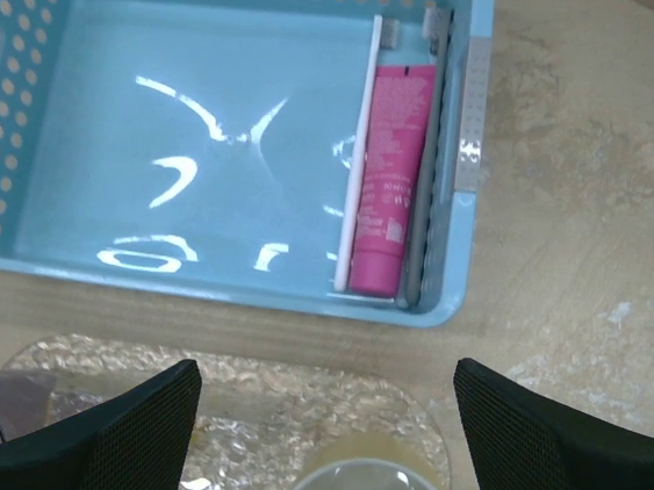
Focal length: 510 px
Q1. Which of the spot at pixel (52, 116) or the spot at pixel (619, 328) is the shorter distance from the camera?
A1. the spot at pixel (619, 328)

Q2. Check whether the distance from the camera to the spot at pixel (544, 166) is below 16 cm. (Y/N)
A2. N

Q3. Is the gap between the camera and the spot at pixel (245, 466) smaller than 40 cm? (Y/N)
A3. Y

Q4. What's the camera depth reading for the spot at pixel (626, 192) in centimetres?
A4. 30.7 cm

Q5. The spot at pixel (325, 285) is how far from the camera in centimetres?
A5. 31.3 cm

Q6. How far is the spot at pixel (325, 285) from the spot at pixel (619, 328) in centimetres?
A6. 17.8 cm

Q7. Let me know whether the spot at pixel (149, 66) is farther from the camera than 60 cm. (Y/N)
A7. N

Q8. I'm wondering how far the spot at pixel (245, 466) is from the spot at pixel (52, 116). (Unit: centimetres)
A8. 26.7 cm

